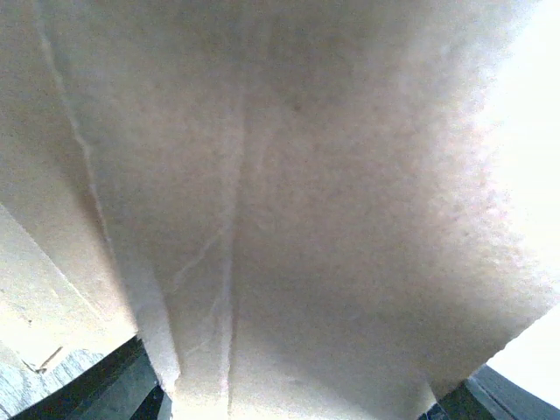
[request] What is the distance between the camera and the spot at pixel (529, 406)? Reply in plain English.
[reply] Its depth is about 0.050 m.
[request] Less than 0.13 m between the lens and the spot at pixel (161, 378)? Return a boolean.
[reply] true
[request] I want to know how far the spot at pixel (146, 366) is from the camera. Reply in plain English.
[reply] It's roughly 0.068 m from the lens.
